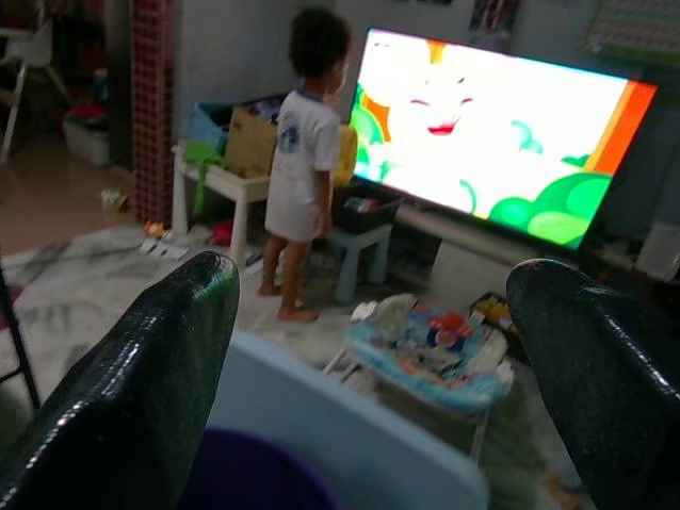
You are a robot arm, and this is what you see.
* **which farther the spot at pixel (355, 417) or the spot at pixel (557, 391):** the spot at pixel (355, 417)
* **the spot at pixel (176, 345) depth:** 6.8 centimeters
* **the spot at pixel (635, 326) depth (from camera):** 6.8 centimeters
* **the spot at pixel (211, 400)-the spot at pixel (486, 384) closer to camera:** the spot at pixel (211, 400)
* **the spot at pixel (312, 488) depth from viewpoint:** 40.5 centimeters
* **the spot at pixel (312, 488) → the spot at pixel (355, 417) length:** 7.3 centimeters
